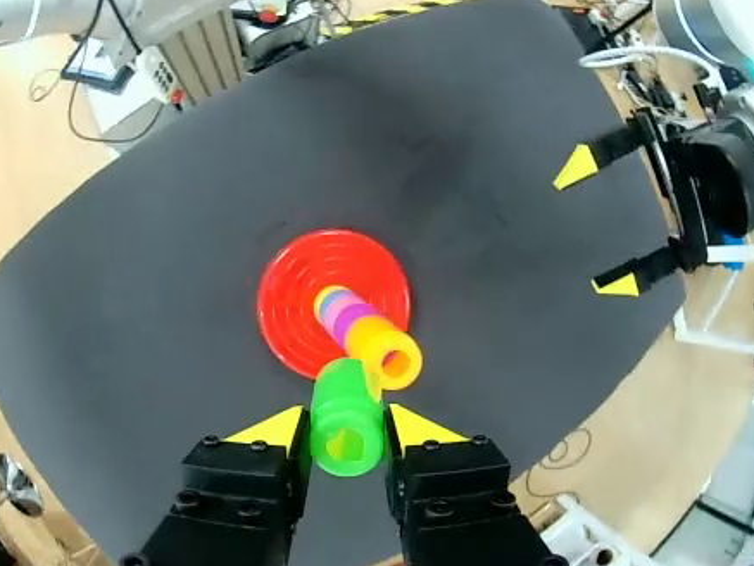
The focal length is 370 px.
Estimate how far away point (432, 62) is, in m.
0.418
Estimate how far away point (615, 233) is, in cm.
45.5
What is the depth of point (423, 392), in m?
0.429
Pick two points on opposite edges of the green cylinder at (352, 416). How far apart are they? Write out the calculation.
Actual size ≈ 2.3 cm
Endpoints: (311, 416), (382, 416)
Size in the image = 382 − 311 = 71 px
